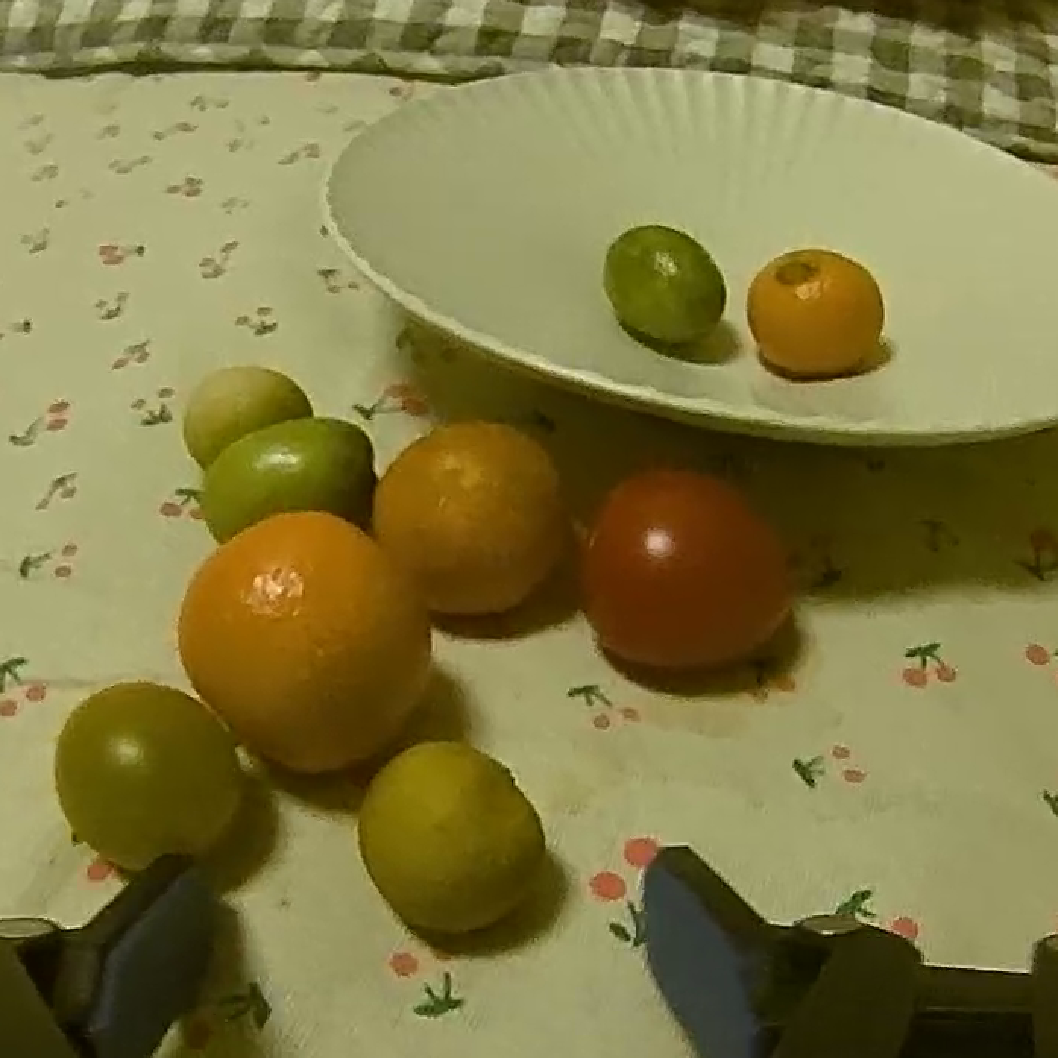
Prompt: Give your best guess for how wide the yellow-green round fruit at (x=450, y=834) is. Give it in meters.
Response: 0.025

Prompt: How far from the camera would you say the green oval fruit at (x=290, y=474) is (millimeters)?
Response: 210

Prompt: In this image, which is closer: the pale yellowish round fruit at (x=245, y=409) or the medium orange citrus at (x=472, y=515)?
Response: medium orange citrus

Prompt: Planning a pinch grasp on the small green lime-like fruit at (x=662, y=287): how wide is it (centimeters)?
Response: 3.1

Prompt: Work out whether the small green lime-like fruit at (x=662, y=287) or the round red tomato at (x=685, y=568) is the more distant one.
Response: small green lime-like fruit

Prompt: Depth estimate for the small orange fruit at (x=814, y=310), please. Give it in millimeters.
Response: 248

